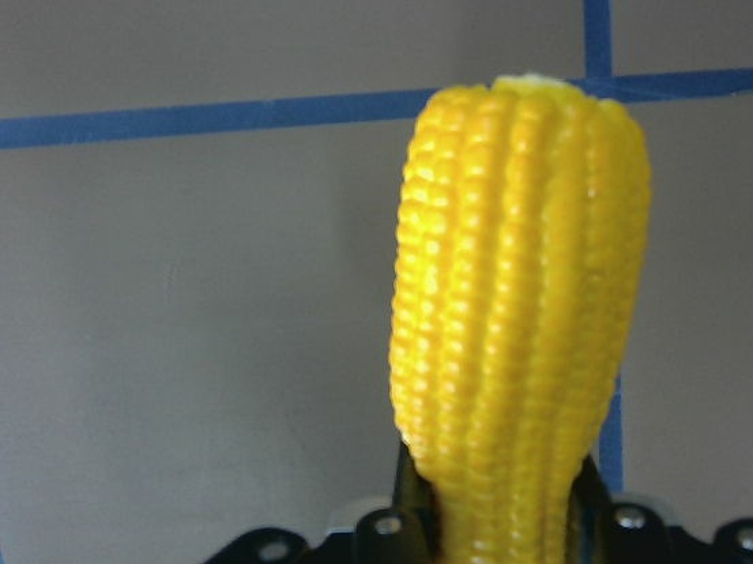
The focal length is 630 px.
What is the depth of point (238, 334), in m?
0.230
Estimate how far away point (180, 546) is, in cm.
24.2
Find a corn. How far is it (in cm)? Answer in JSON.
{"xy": [524, 198], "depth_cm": 11.5}
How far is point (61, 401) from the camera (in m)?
0.227
